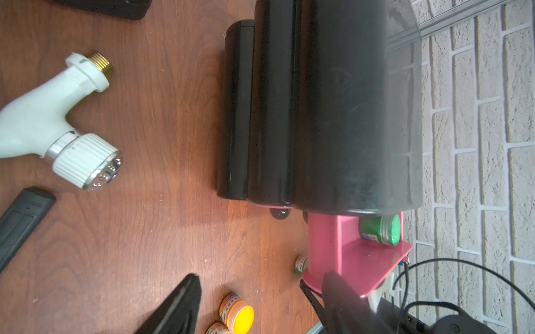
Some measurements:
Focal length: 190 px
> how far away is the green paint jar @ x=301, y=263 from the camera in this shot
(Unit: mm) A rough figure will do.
356 mm
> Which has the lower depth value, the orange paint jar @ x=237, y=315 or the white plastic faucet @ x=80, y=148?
the white plastic faucet
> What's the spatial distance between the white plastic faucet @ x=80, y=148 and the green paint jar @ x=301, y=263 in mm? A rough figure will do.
350 mm
